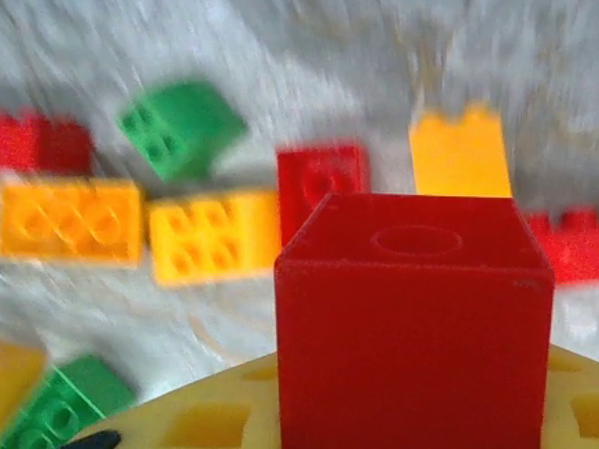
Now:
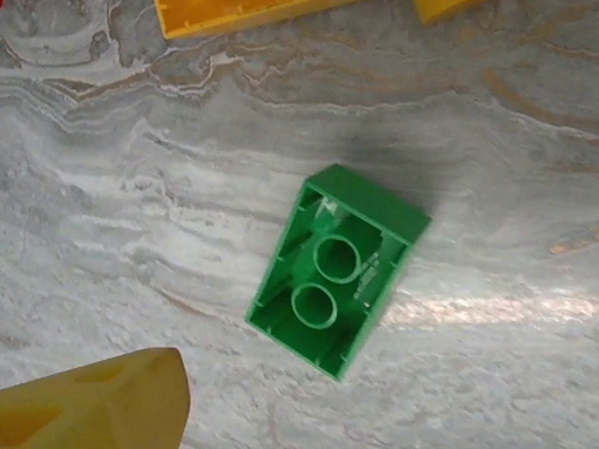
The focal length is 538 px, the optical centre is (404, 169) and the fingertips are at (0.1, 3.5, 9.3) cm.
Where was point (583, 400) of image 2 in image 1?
out of view
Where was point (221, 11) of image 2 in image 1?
[37, 250]
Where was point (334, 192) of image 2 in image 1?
[73, 380]
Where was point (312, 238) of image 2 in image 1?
[55, 401]
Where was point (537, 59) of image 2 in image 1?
[219, 316]
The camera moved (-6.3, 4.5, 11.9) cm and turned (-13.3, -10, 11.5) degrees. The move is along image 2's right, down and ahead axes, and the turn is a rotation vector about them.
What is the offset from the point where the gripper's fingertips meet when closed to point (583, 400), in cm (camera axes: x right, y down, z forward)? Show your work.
Match in image 1: out of view, so can't triangulate
Estimated depth ≈ 15.0 cm
Right of the camera = (x − centre x) × depth ÷ focal length = (583 − 404) × 15.0 ÷ 538 = 5.0 cm
Down from the camera = (y − centre y) × depth ÷ focal length = (400 − 169) × 15.0 ÷ 538 = 6.4 cm
Offset = (right, down, depth) − fingertips = (5.0, 6.4, 15.0) − (0.1, 3.5, 9.3) = (4.9, 2.9, 5.7) cm
Between the fingers? no
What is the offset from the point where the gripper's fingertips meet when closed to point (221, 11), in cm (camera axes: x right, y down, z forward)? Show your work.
Match in image 1: (37, 250)
Lens distortion: small
Corrected for the turn = (37, 250) rotated by (13.3, 10, -11.5) degrees = (175, 178)
Disparity in y = 178 − 11 = 167 px
Pixels from centre = 178 − 169 = 9 px
Depth = (focal length × move down − pixels from centre × move ahead) ÷ disparity = (538 × 4.5 − 9 × 11.9) ÷ 167 = (2421 − 107.1) ÷ 167 = 2313.9 ÷ 167 = 13.9 cm
Right of the camera = (x − centre x) × depth ÷ focal length = (221 − 404) × 13.9 ÷ 538 = -4.7 cm
Down from the camera = (y − centre y) × depth ÷ focal length = (11 − 169) × 13.9 ÷ 538 = -4.1 cm
Offset = (right, down, depth) − fingertips = (-4.7, -4.1, 13.9) − (0.1, 3.5, 9.3) = (-4.8, -7.6, 4.6) cm
Between the fingers? no
